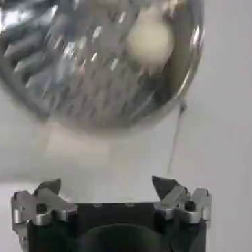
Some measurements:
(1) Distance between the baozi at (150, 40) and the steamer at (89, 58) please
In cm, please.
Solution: 9.2 cm
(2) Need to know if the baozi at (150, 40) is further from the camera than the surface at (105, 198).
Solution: No
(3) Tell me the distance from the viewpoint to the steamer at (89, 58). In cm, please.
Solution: 31.9 cm
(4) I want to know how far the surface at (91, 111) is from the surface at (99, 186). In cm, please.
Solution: 22.1 cm
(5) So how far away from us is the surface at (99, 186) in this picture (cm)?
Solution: 48.0 cm
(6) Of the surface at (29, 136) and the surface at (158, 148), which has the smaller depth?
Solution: The surface at (29, 136)
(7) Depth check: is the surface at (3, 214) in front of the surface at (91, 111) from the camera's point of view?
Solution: No
